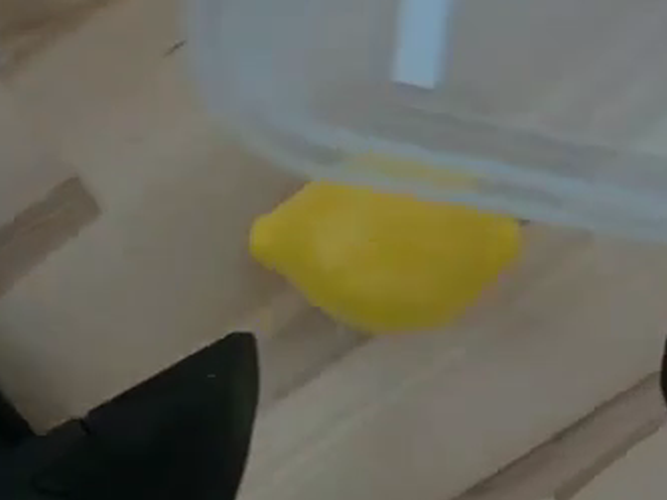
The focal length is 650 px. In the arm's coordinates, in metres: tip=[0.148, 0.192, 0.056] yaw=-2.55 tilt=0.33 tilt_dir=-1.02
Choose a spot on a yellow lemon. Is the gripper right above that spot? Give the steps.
Yellow lemon: pixel (385, 255)
Spot straight below the gripper: (444, 329)
Offset right in the image ≈ -0.015 m
Offset up in the image ≈ 0.019 m
Image right, in the arm's axes = (cos(yaw), sin(yaw)) = (cos(-2.55), sin(-2.55)) = (-0.830, -0.558)
Image up, in the arm's axes = (-sin(yaw), cos(yaw)) = (0.558, -0.830)
Move = offset right · image right + offset up · image up = -0.015 · (-0.830, -0.558) + 0.019 · (0.558, -0.830) = (0.023, -0.007) m
Goal = tip + move = (0.148, 0.192) + (0.023, -0.007) = (0.171, 0.185) m
Length of the move = √(0.023² + (-0.007)²) = 0.024 m
Lined up (within 0.02 m)? 0.024 ≥ 0.02, so no
